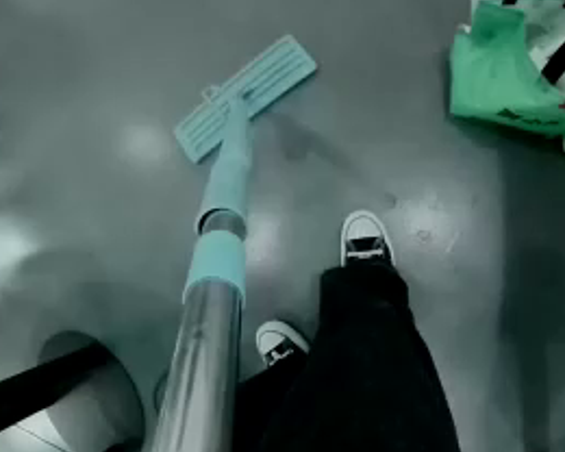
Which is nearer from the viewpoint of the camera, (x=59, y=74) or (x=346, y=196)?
(x=346, y=196)

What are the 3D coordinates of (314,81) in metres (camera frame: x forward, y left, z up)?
(0.795, -0.078, 0.324)

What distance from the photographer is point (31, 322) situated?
99.3cm

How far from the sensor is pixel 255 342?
789 mm

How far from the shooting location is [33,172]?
0.98 meters

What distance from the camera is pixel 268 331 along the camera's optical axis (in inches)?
29.85

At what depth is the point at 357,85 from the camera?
77.5cm

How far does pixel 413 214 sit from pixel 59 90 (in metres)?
1.08

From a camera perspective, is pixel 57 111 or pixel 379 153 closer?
pixel 379 153

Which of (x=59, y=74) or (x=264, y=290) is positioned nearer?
(x=264, y=290)

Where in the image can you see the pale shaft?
[198,366]

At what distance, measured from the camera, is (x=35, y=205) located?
0.98 meters

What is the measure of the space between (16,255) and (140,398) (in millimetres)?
762

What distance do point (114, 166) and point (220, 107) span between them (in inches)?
14.11

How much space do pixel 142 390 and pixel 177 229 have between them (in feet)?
1.72

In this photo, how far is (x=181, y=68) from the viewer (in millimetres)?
867

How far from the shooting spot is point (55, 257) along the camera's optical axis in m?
0.96

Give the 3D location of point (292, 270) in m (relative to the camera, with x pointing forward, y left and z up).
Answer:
(0.785, -0.024, -0.101)
